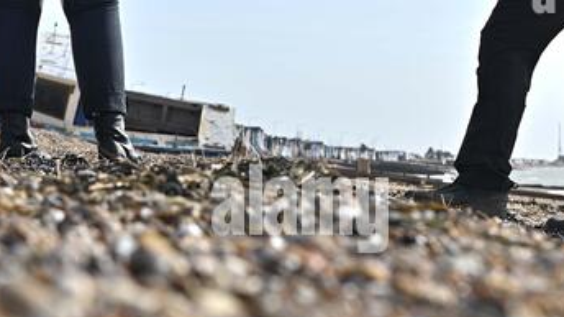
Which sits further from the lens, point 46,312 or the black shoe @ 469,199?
the black shoe @ 469,199

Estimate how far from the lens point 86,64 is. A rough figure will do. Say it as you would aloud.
three hundred thirty-seven centimetres

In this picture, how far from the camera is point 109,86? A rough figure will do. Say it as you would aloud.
three hundred thirty-nine centimetres

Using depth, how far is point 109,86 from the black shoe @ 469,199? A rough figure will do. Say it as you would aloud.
one hundred thirteen centimetres

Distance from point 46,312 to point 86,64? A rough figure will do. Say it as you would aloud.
one hundred seventy-three centimetres

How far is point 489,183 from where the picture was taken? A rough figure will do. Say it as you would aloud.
three hundred thirty centimetres

